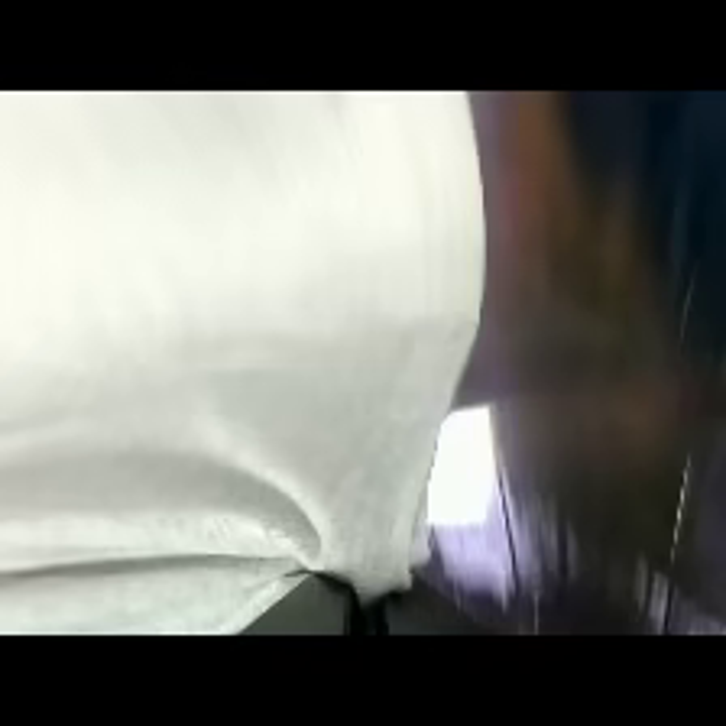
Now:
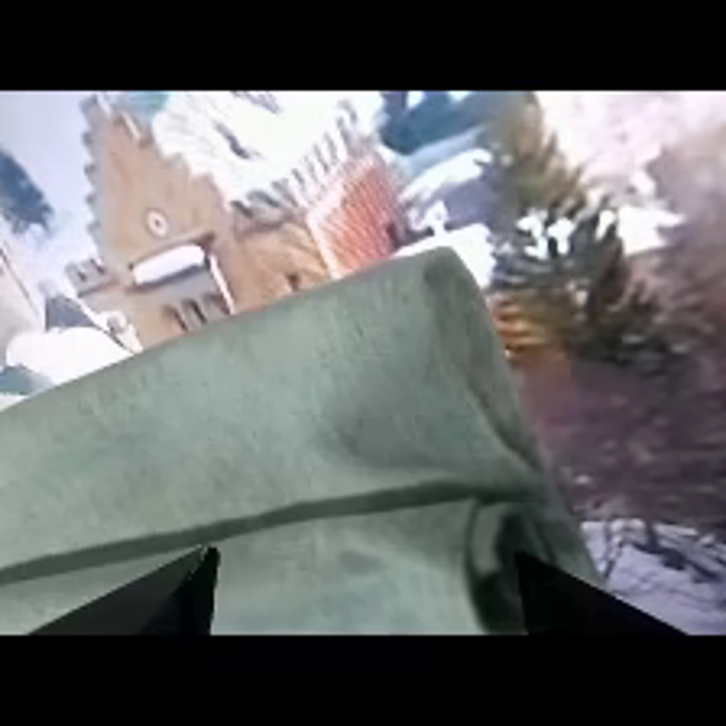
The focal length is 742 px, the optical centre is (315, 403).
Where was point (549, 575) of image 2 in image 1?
on the gripper
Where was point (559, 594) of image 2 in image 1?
on the gripper
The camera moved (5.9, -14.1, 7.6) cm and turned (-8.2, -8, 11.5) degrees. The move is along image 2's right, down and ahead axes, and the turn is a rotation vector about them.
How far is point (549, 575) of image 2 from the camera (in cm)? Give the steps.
Same point in image 1: it moves with the camera, so can't triangulate
Depth ≈ 17.1 cm
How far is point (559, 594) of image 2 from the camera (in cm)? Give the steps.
Same point in image 1: it moves with the camera, so can't triangulate
Depth ≈ 16.1 cm
